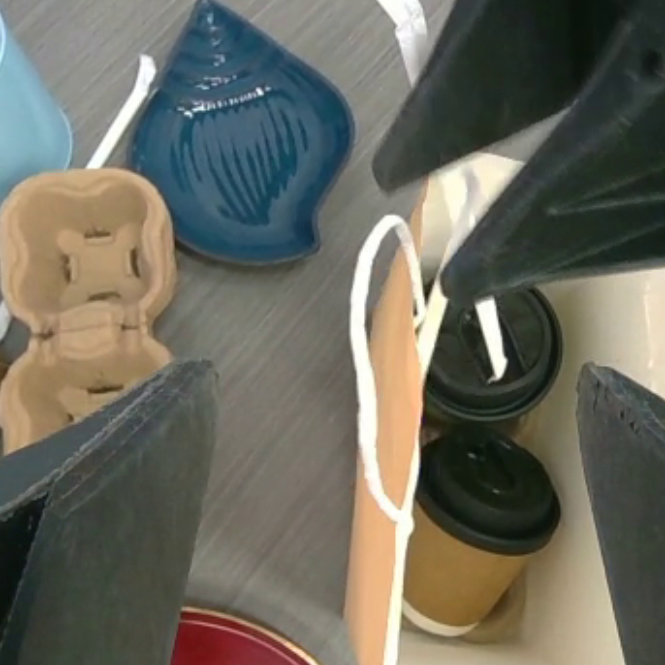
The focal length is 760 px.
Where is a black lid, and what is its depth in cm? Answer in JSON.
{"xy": [485, 489], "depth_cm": 41.9}
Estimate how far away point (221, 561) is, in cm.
49.6
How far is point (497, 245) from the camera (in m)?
0.201
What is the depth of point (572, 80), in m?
0.264
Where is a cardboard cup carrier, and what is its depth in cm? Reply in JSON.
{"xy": [86, 237], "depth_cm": 52.1}
